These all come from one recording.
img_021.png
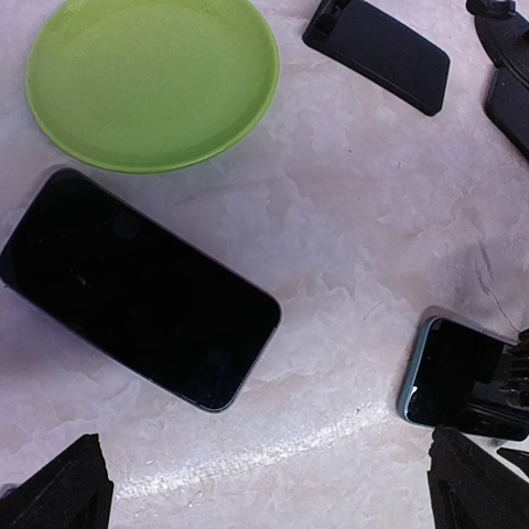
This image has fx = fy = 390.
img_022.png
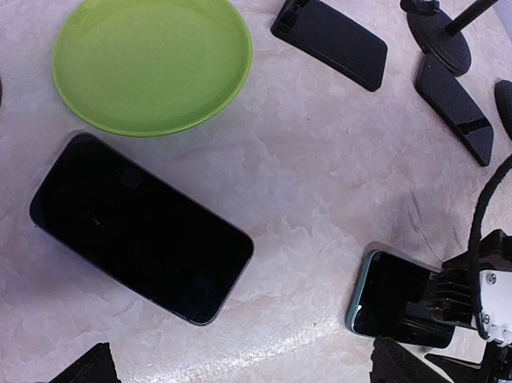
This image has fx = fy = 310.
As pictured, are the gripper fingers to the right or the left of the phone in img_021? right
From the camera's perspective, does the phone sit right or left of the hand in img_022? left
